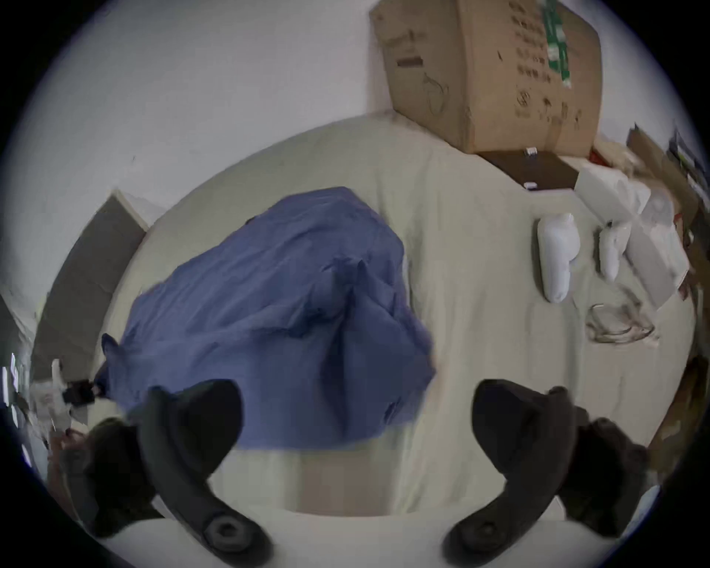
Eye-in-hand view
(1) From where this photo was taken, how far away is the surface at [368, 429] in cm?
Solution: 15
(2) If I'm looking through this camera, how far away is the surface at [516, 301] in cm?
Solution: 17
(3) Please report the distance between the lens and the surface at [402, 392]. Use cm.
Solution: 16
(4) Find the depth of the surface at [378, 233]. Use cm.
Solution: 25
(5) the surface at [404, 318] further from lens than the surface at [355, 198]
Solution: no
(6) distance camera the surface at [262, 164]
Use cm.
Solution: 57
